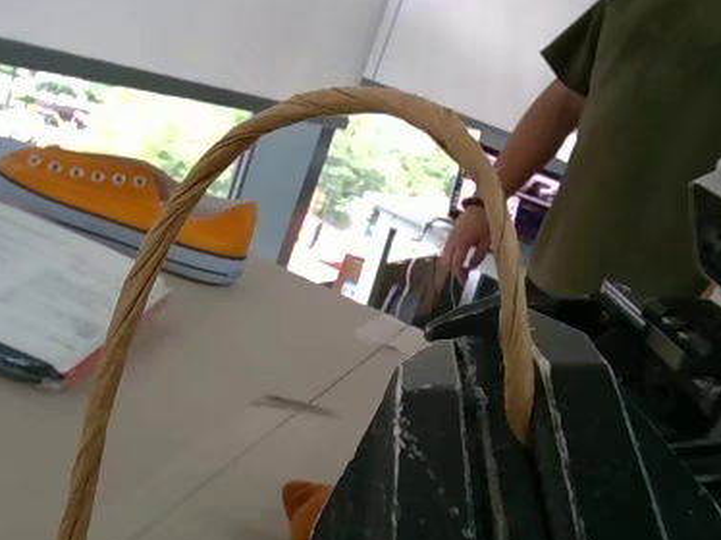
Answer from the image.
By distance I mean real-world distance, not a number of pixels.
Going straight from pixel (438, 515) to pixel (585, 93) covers 116.1 centimetres.
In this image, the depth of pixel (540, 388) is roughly 7.1 centimetres.
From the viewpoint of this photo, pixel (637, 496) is 6.0 centimetres away.
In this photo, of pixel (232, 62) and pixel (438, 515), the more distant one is pixel (232, 62).
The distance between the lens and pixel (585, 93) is 113.6 centimetres.
